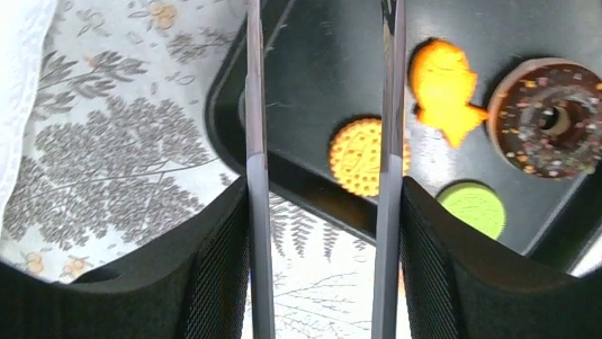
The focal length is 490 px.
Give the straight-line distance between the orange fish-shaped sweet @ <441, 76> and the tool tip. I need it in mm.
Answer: 140 mm
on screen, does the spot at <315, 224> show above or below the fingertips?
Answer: below
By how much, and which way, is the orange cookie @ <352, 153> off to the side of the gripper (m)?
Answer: 0.012 m to the right
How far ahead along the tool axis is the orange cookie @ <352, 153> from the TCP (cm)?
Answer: 8.8 cm
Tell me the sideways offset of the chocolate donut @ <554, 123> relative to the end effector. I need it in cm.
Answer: 12.8 cm to the right
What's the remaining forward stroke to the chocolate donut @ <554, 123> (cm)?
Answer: 9.6 cm
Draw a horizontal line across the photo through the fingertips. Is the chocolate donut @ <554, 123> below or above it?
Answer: above
